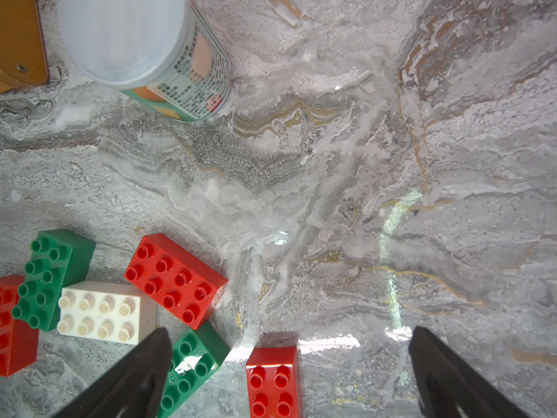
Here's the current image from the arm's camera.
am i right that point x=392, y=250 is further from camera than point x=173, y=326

No.

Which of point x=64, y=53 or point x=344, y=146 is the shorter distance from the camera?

Point x=344, y=146.

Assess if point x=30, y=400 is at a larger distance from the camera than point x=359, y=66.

Yes.

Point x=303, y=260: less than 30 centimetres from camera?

Yes.

